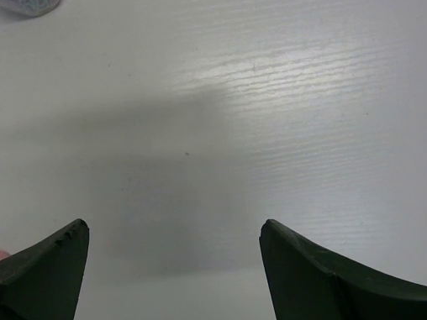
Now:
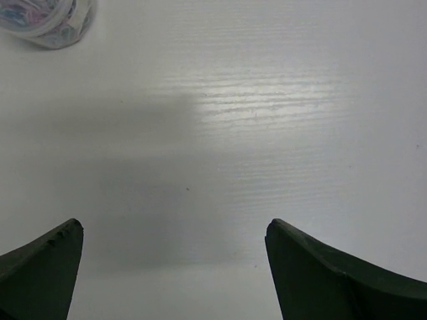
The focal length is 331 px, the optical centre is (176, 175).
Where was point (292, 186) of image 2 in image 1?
[304, 144]
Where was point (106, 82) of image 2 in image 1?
[91, 47]
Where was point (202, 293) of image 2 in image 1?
[212, 268]
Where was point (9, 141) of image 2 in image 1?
[0, 119]
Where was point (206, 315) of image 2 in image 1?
[219, 291]
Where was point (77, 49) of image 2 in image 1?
[58, 14]
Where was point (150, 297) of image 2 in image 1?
[158, 275]
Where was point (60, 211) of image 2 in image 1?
[57, 188]
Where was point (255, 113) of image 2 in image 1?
[255, 65]
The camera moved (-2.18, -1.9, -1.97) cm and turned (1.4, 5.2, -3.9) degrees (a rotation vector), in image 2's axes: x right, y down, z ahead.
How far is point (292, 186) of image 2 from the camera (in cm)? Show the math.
Same point in image 1: (304, 144)
Lens distortion: small
With the camera's turn undone = (304, 144) rotated by (-1.4, -5.2, 3.9) degrees = (272, 160)
Shift in y = 160 - 186 = -26 px
Pixels from centre = 160 - 175 = -15 px
Depth = (focal length * move down - pixels from centre * move ahead) / shift = (331 * (-1.9) - (-15) * (-1.97)) / (-26) = (-628.9 - 29.55) / (-26) = -658.45 / (-26) = 25.3 cm
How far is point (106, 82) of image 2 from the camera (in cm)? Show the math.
Same point in image 1: (91, 47)
Lens distortion: small
With the camera's turn undone = (91, 47) rotated by (-1.4, -5.2, 3.9) degrees = (68, 46)
Shift in x = 68 - 106 = -38 px
Pixels from centre = 68 - 176 = -108 px
Depth = (focal length * move right - pixels from centre * move ahead) / shift = (331 * (-2.18) - (-108) * (-1.97)) / (-38) = (-721.58 - 212.76) / (-38) = -934.34 / (-38) = 24.6 cm
